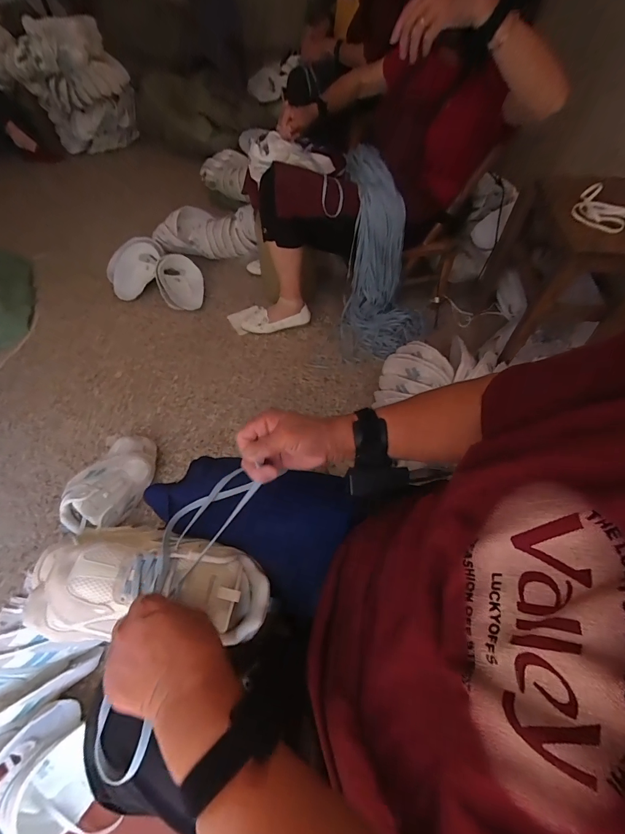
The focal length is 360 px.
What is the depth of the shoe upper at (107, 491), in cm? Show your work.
Endpoints: (64, 528), (157, 447)
Real size ≈ 30.4 cm
Size in pixels = √((157 - 64)² + (528 - 447)²) = 123 px
Depth = focal length × real size / size in pixels = 360 × 30.4 / 123 = 89.0 cm
